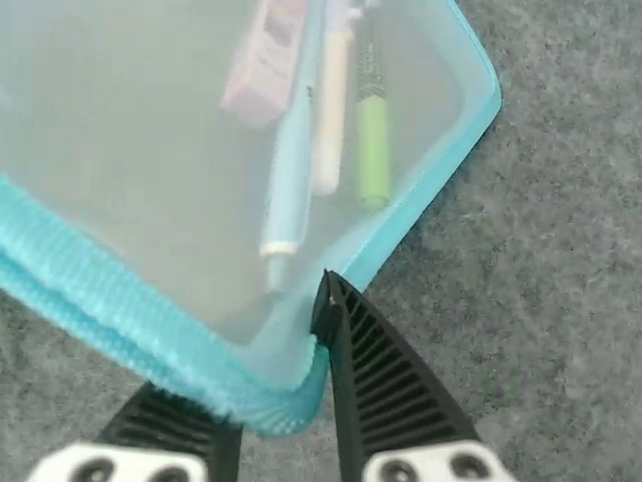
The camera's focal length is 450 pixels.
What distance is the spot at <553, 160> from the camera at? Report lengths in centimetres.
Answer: 24 centimetres
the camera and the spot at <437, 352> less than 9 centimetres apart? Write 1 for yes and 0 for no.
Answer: 0
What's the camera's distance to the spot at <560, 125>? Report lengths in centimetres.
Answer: 24 centimetres
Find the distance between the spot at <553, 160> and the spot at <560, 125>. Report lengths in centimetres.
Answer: 2 centimetres
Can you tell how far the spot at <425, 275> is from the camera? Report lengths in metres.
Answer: 0.22 metres
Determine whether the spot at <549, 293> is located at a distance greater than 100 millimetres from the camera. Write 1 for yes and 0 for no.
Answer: 1
